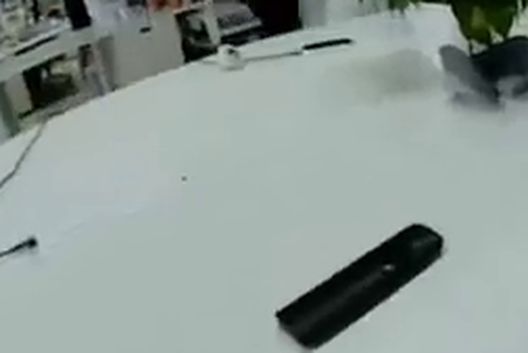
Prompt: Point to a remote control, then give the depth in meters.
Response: (360,283), 0.33 m

